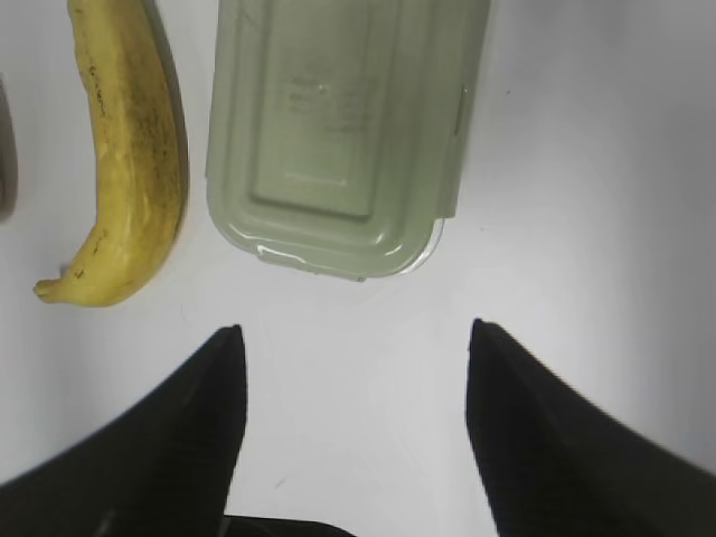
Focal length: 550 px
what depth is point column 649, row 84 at approx. 23.2 cm
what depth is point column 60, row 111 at approx. 31.7 cm
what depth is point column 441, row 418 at approx. 28.0 cm
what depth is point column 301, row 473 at approx. 30.8 cm
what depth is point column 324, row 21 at approx. 20.5 cm
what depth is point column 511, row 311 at approx. 26.2 cm
